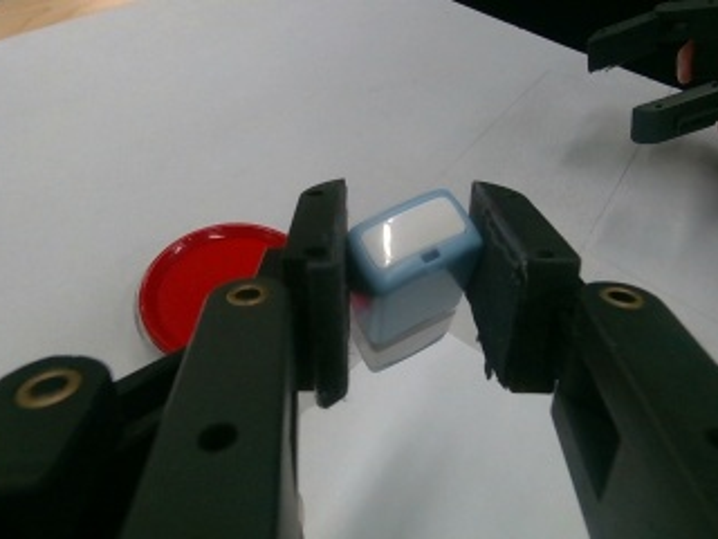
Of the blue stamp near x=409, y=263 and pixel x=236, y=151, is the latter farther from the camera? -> Yep.
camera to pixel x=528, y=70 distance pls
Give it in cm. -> 40.1
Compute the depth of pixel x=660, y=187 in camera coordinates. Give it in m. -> 0.317
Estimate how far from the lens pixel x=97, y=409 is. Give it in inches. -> 2.3
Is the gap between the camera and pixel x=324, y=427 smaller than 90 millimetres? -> Nope.
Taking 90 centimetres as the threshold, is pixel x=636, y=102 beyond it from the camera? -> Nope.
